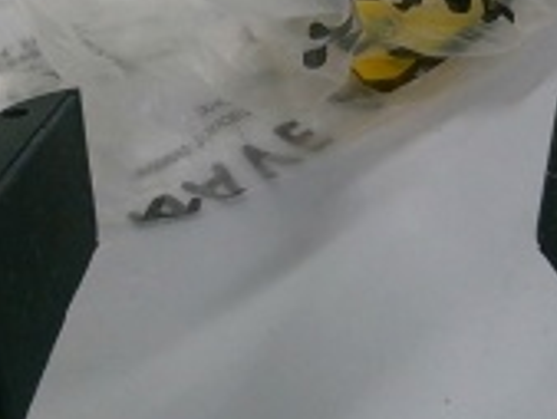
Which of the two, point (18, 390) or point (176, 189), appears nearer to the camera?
point (18, 390)

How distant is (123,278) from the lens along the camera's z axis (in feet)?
0.56

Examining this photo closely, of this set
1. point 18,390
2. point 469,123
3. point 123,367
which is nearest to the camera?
point 18,390

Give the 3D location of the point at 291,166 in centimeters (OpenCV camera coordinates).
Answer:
(0.4, -1.2, 19.4)

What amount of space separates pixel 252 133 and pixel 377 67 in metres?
0.04

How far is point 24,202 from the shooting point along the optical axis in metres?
0.08

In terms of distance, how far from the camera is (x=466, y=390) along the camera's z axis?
0.17 m

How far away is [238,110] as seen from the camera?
19.5cm

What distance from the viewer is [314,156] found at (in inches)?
7.73

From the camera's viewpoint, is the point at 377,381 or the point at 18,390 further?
the point at 377,381

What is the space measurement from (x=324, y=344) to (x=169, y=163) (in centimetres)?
6.2

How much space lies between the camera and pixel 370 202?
0.19 meters

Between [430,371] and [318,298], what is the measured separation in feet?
0.10

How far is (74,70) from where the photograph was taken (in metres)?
0.19

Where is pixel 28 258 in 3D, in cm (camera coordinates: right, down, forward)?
(-3.0, 0.6, 8.5)

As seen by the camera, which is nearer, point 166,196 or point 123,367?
point 123,367

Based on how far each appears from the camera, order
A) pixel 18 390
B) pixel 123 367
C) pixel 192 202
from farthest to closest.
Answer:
pixel 192 202 > pixel 123 367 > pixel 18 390

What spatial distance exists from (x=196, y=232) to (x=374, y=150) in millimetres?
57

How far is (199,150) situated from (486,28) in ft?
0.29

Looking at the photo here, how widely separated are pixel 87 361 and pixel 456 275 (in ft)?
0.30

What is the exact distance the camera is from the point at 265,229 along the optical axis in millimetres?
183

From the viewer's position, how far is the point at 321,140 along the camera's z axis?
7.87 inches

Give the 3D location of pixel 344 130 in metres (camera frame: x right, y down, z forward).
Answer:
(0.019, -0.023, 0.203)
